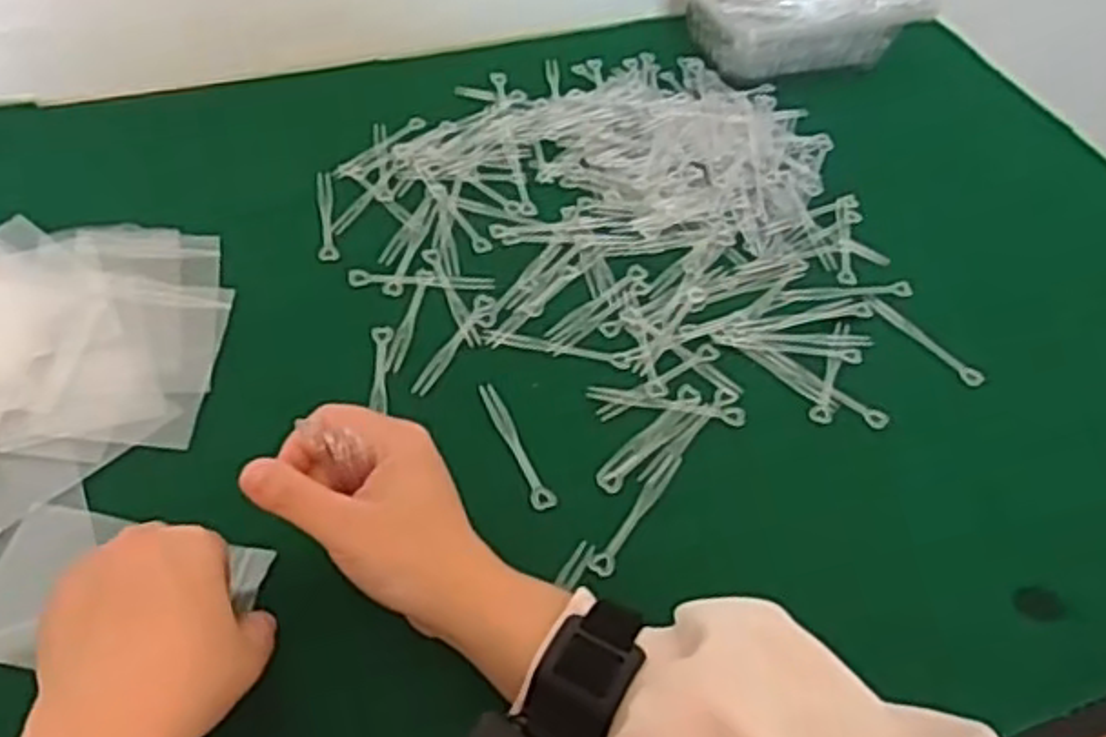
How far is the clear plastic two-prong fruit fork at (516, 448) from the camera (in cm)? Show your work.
Edge pixels: (484, 383), (548, 510)
True size: about 7.6 cm
Apparent size = sqrt((548 - 484)^2 + (510 - 383)^2) = 142 px
Focal length: about 1040 px
Distance from the camera = focal length * true size / apparent size = 1040 * 7.6 / 142 = 55.7 cm
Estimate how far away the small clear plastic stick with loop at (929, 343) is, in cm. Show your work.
Edge pixels: (871, 302), (982, 385)
True size: about 8.3 cm
Apparent size = sqrt((982 - 871)^2 + (385 - 302)^2) = 139 px
Distance from the camera = focal length * true size / apparent size = 1040 * 8.3 / 139 = 62.1 cm
